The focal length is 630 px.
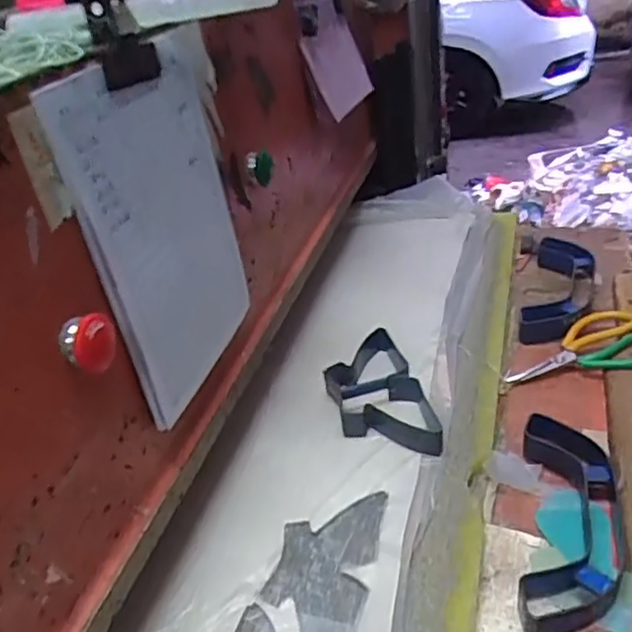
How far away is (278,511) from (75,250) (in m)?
0.325

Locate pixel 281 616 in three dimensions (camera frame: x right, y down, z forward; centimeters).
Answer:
(-2.9, 24.7, 51.7)

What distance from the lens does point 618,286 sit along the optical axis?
2.912 feet

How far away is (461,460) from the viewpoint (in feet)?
2.092

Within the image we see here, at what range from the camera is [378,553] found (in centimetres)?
55.4

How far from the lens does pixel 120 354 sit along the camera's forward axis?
1.501 ft

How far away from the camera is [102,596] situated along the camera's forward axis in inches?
17.41

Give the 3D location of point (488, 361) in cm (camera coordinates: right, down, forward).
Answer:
(20.9, 5.5, 76.3)

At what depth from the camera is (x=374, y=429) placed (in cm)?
67.6

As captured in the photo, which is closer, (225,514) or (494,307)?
(225,514)

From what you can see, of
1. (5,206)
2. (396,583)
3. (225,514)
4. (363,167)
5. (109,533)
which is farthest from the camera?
(363,167)

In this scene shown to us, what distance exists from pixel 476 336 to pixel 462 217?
0.348 meters

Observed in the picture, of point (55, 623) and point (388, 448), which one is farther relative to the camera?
point (388, 448)

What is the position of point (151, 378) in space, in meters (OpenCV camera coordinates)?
(-0.128, 0.049, 0.488)

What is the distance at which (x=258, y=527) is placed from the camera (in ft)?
1.944

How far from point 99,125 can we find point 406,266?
61.8 centimetres

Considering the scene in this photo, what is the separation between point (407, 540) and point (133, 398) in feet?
0.878

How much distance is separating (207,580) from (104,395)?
0.208m

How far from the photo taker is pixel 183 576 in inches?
21.84

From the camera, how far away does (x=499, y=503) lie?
24.21 inches

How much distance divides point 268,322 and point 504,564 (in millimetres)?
339

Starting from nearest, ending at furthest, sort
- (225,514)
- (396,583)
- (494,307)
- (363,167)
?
1. (396,583)
2. (225,514)
3. (494,307)
4. (363,167)

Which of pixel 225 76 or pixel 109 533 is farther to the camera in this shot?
pixel 225 76
